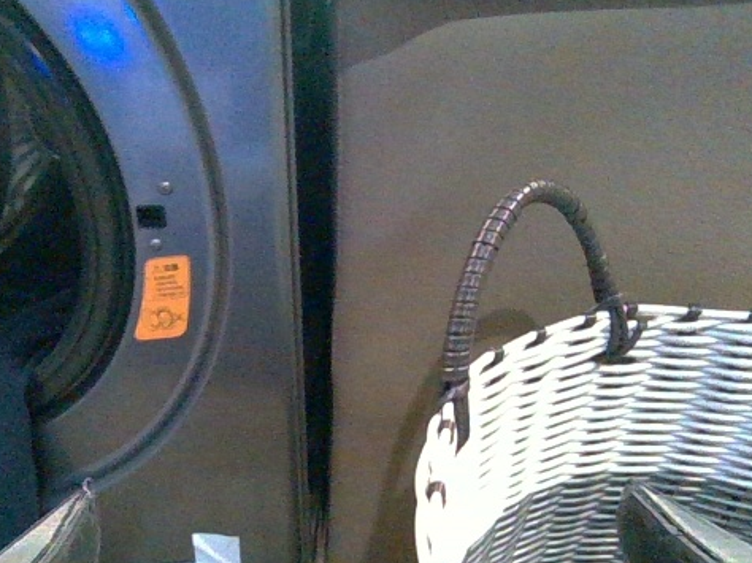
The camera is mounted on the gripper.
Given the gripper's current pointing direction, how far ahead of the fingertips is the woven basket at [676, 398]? 8.2 in.
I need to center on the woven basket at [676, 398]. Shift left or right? Right.
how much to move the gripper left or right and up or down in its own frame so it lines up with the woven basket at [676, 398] Right: 7.9 in, down: 4.6 in.
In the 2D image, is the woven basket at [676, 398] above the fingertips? Yes.
